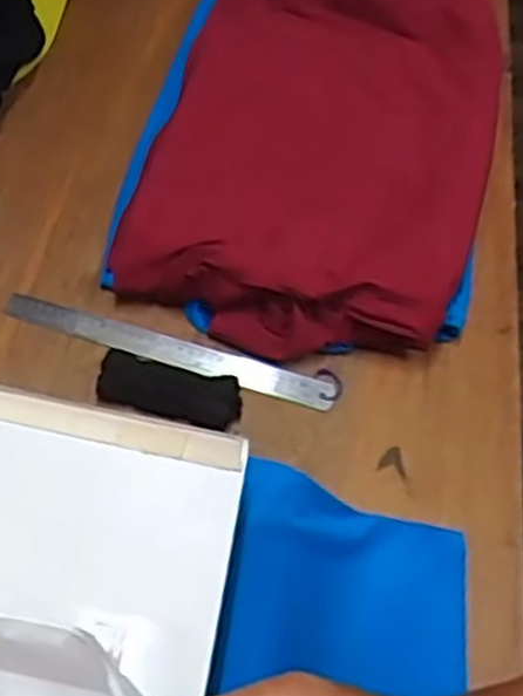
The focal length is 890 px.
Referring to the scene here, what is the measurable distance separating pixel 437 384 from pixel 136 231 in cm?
33.2

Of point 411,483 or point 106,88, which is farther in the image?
point 106,88

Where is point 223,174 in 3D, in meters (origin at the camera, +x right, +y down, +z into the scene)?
(-0.040, -0.183, 0.929)

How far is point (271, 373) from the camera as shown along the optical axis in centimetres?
84.4

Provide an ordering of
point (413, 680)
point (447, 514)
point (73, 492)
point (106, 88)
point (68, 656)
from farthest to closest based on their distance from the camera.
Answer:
point (106, 88) > point (447, 514) > point (413, 680) > point (73, 492) > point (68, 656)

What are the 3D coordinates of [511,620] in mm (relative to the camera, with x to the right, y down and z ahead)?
(196, 214, 765)

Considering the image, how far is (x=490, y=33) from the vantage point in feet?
3.498

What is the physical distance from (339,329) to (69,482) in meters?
0.327

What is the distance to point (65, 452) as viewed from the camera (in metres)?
0.606

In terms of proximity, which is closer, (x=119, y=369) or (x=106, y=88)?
(x=119, y=369)

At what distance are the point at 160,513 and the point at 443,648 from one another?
26.4 centimetres

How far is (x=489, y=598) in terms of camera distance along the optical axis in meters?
0.775

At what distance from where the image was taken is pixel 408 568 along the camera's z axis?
28.94 inches

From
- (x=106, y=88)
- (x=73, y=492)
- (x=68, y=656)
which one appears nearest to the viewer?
(x=68, y=656)

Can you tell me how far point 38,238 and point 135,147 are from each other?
162 millimetres

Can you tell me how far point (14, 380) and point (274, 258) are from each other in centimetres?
27.0

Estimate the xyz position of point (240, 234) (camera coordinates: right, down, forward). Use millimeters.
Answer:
(-20, -108, 847)

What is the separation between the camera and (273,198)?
87.2cm

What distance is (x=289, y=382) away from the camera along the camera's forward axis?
839 millimetres

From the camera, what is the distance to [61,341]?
2.766 feet

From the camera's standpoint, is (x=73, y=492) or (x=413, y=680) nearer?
(x=73, y=492)

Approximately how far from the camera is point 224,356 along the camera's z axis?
2.759ft

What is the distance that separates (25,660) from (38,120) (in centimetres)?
66.9
